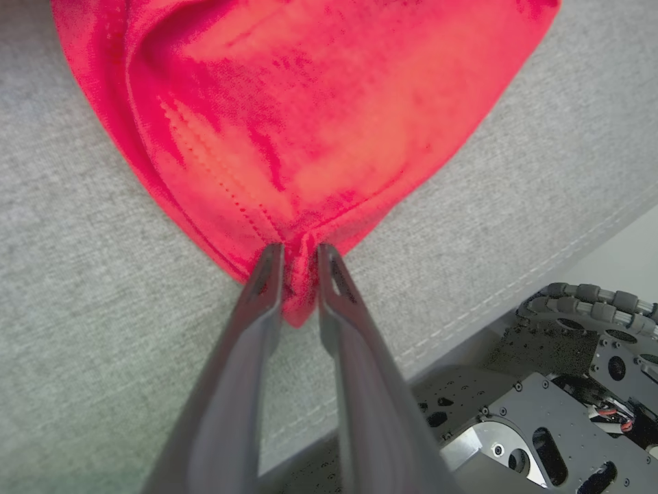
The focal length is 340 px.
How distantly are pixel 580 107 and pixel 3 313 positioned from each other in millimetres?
205

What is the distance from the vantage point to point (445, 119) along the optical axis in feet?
0.375

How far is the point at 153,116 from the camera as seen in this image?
0.083 meters

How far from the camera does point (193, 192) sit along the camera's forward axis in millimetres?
87

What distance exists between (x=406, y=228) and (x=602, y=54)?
0.120 meters

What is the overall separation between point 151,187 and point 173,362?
0.048 m

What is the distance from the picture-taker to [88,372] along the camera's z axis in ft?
0.260

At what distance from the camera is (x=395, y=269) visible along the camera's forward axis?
0.111 meters

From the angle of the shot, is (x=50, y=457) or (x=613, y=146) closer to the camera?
(x=50, y=457)

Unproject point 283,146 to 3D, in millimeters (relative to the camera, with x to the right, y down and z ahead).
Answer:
(-13, -30, 97)

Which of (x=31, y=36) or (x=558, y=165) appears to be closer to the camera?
(x=31, y=36)

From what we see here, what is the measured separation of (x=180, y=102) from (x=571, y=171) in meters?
0.146

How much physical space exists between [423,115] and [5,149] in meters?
0.119

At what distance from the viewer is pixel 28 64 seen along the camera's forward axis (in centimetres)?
7.3

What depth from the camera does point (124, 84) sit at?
0.080m

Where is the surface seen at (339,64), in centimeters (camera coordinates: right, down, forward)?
(0.3, -5.6, 10.2)

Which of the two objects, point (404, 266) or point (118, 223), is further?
point (404, 266)

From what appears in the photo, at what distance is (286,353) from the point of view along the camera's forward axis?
0.099 meters

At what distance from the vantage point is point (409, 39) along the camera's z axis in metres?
0.106

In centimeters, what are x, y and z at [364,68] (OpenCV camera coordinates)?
(1.1, -5.6, 10.4)

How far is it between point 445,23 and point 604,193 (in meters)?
0.099

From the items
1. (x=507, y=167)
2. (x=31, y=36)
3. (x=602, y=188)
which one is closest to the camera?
(x=31, y=36)

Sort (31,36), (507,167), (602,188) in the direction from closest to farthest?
(31,36) → (507,167) → (602,188)
